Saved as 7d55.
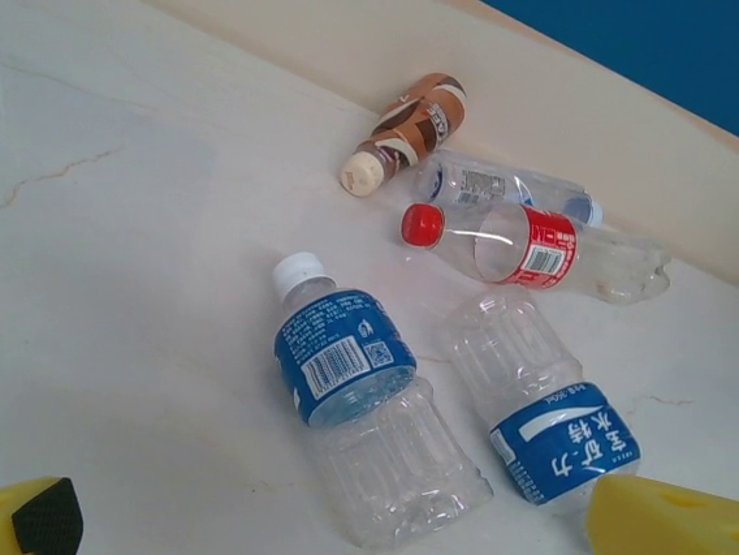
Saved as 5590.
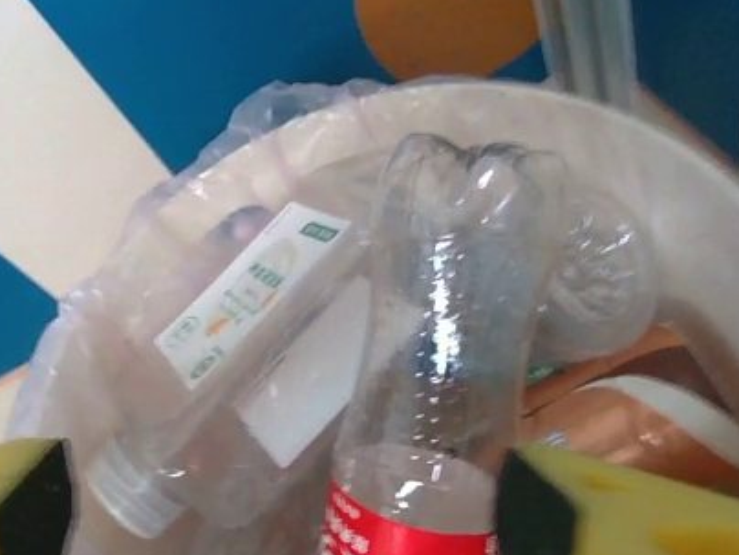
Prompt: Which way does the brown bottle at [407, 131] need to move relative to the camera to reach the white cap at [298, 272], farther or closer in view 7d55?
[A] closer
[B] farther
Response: A

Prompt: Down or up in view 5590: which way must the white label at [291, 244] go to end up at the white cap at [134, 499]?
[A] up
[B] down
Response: B

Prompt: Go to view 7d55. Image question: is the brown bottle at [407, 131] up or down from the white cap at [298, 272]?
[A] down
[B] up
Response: B

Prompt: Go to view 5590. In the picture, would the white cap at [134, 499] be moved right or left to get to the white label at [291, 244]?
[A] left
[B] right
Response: B

